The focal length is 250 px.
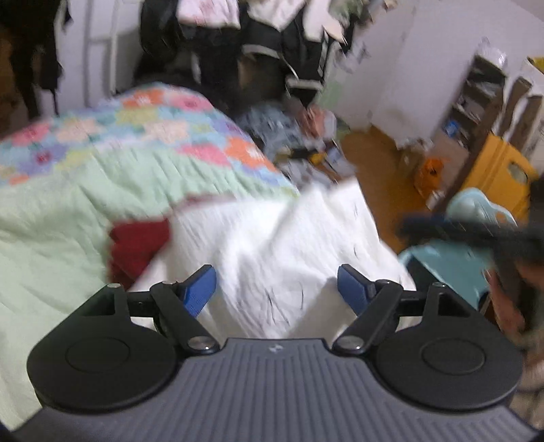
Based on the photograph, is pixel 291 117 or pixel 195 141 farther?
pixel 291 117

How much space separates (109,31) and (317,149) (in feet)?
4.653

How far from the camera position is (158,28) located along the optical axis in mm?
736

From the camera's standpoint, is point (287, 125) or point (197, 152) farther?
point (287, 125)

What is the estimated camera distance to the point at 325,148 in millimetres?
1698

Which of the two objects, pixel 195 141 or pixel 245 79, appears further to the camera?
pixel 245 79

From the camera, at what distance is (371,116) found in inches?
108.78

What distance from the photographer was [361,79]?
2.240 meters

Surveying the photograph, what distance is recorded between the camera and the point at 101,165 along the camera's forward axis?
35.4 cm

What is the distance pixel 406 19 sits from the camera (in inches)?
72.82

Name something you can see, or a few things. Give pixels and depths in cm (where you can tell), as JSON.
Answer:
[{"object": "pale green bed cover", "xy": [50, 238]}, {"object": "yellow cabinet", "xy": [504, 170]}, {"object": "floral quilt", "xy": [153, 125], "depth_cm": 63.5}, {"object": "crumpled white garment", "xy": [272, 238]}, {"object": "light blue chair", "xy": [476, 210], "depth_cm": 55.2}, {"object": "dark red garment", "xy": [139, 241]}]

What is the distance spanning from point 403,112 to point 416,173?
82.2 centimetres

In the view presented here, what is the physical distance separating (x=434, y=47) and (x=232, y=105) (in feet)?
7.733

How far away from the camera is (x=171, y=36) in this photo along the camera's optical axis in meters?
0.786

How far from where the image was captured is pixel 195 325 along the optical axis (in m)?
0.068

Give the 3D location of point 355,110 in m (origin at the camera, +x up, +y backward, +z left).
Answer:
(1.113, -2.537, -0.883)

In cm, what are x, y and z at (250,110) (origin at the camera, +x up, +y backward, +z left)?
(54.2, -128.0, 13.3)

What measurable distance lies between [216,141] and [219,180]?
271 millimetres
